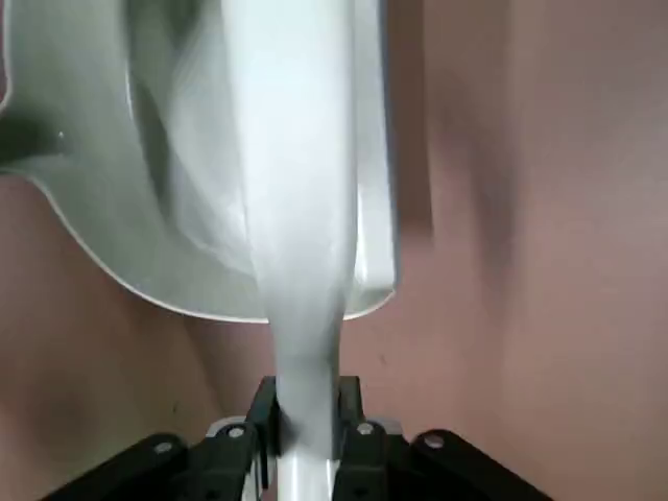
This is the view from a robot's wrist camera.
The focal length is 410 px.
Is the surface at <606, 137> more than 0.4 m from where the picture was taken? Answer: no
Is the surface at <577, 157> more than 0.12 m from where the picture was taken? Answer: yes
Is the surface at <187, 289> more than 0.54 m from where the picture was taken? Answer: no
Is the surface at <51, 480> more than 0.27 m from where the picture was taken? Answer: yes
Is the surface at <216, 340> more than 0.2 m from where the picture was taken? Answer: yes
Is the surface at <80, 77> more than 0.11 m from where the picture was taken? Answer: yes
